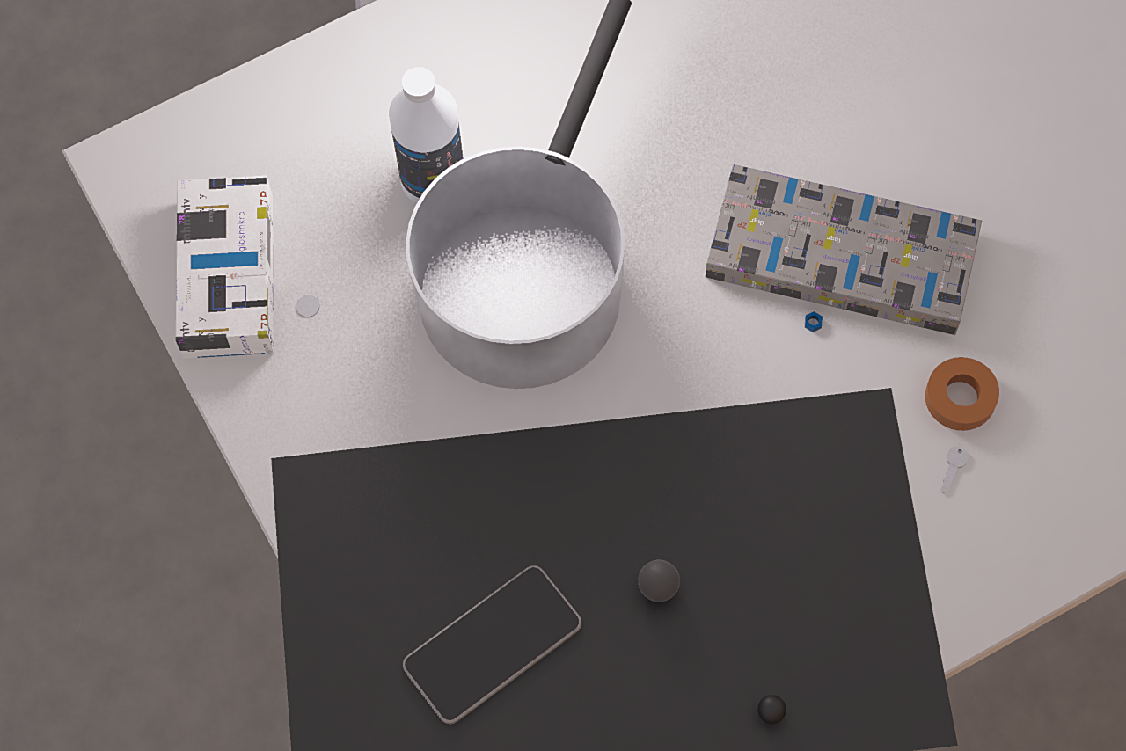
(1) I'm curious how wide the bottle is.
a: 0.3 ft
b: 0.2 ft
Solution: b
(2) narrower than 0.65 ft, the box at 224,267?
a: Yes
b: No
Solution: a
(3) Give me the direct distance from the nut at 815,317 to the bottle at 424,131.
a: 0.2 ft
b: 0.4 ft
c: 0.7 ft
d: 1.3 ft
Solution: d
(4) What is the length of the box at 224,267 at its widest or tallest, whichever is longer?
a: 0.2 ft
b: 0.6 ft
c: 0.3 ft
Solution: b
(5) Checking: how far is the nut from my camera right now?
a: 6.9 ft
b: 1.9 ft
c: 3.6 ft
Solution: a
